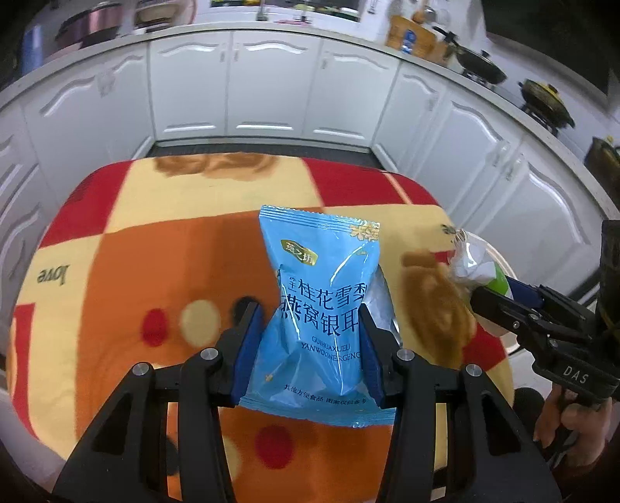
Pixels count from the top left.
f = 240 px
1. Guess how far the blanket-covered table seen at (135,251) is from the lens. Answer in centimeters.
19.1 centimeters
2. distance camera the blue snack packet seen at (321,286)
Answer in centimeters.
11.5 centimeters
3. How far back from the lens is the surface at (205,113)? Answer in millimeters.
1093 millimeters
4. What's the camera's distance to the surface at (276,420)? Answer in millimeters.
134 millimeters
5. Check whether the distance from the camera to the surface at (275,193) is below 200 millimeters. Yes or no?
No
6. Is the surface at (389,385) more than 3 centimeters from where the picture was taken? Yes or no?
Yes
